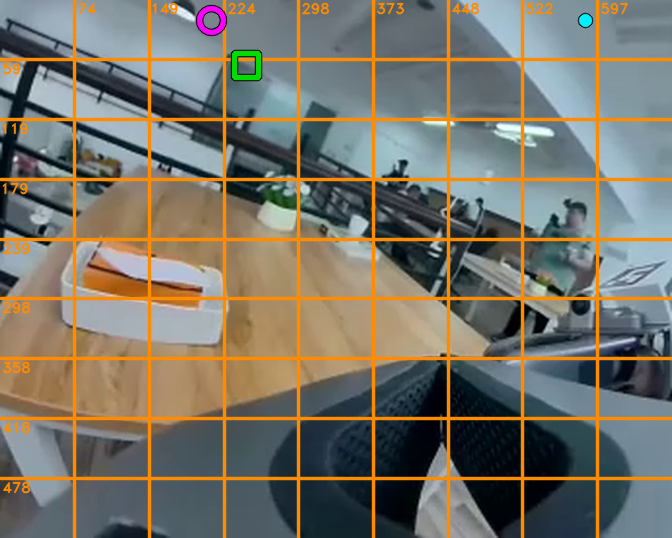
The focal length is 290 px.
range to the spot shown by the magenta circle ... 4.83 metres.
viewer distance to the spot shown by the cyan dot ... 1.38 metres.
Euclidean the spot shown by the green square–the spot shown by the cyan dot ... 6.51 metres.
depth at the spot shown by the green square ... 5.75 metres.
